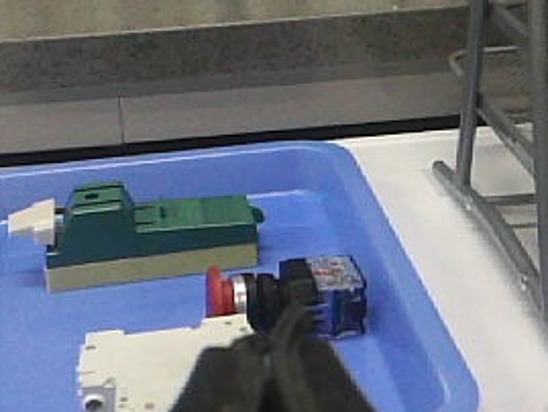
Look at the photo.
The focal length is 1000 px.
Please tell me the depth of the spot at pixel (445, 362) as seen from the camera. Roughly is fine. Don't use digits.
four hundred twenty-one millimetres

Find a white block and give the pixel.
(137, 382)

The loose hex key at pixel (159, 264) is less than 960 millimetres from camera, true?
not found

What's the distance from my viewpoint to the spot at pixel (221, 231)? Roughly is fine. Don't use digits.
five hundred fifty-five millimetres

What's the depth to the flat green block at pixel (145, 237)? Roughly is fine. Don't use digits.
five hundred forty-nine millimetres

